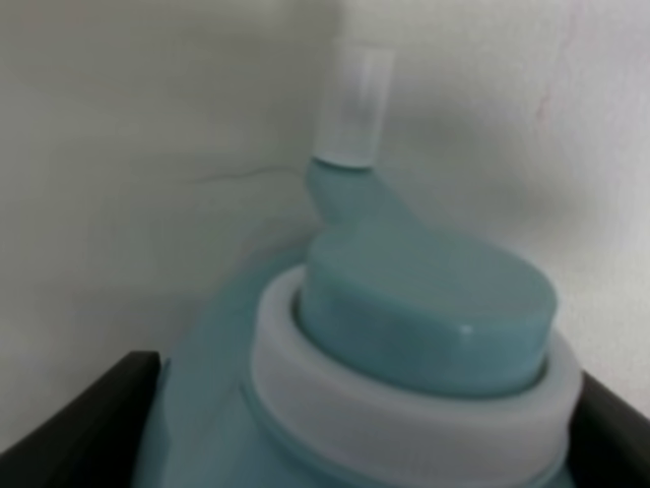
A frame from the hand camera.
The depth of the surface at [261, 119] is 124 millimetres.
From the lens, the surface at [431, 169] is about 123 millimetres away.
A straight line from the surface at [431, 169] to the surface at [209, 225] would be 49 millimetres long.
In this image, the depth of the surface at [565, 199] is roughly 122 millimetres.
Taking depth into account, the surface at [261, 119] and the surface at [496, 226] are 53 millimetres apart.
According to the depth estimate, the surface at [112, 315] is 145 millimetres from the camera.
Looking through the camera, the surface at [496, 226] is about 126 millimetres away.
